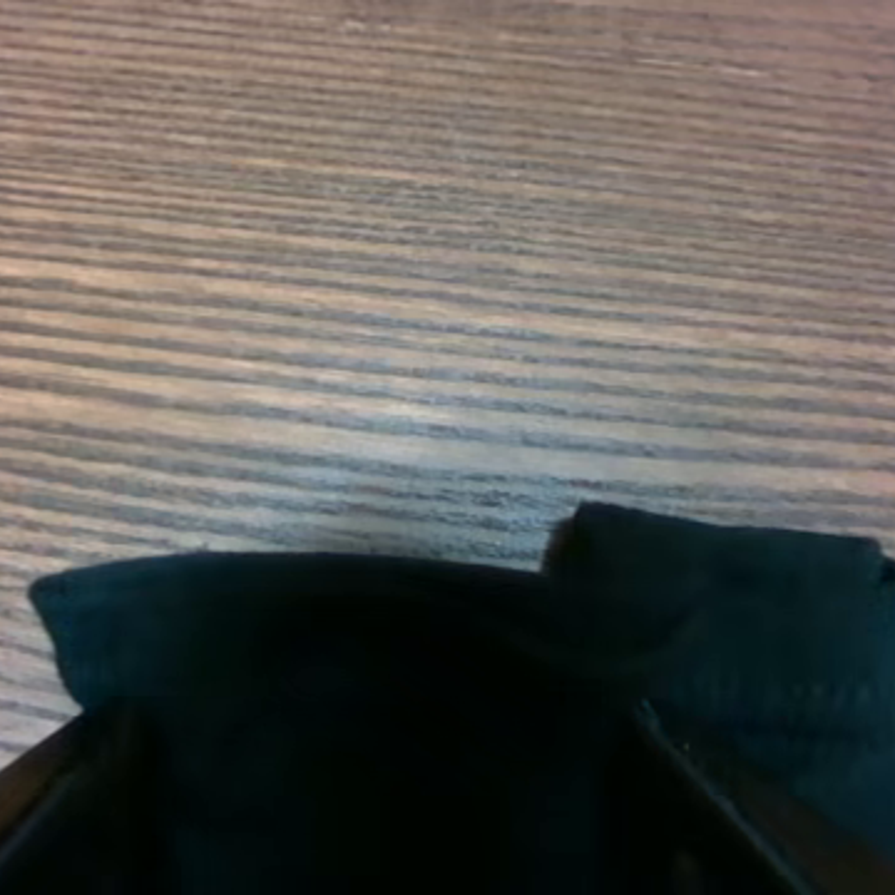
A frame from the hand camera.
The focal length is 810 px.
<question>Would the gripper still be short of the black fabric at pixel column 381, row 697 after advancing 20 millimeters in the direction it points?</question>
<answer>no</answer>
